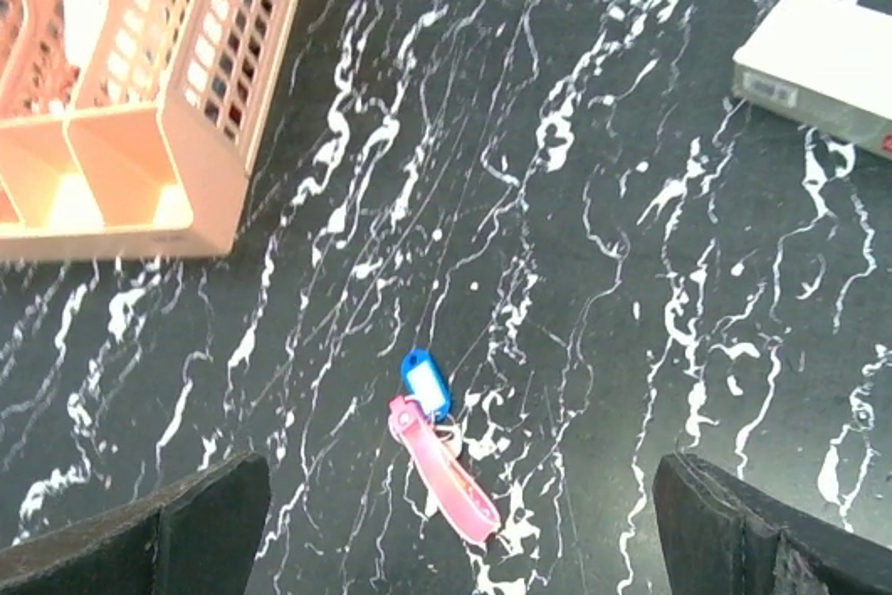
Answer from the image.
<question>I need to line up with the white box at (x=882, y=81). How far sideways?
A) left: 0.212 m B) right: 0.212 m</question>
<answer>B</answer>
<question>Is the white box at (x=882, y=81) still farther away than 0.2 m along the line the tool tip is pointing?
A) No B) Yes</question>
<answer>B</answer>
